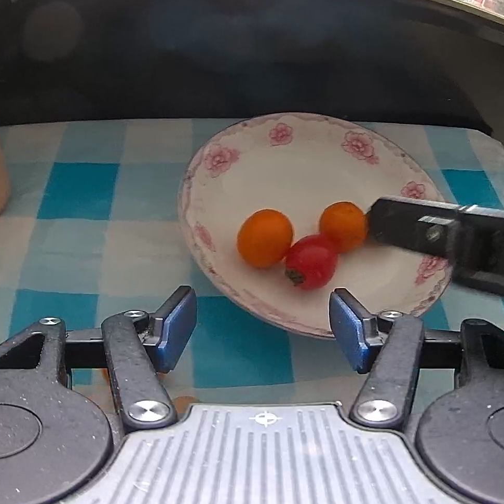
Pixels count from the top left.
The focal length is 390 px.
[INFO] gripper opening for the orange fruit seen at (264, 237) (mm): 36
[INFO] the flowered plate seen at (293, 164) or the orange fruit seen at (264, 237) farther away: flowered plate
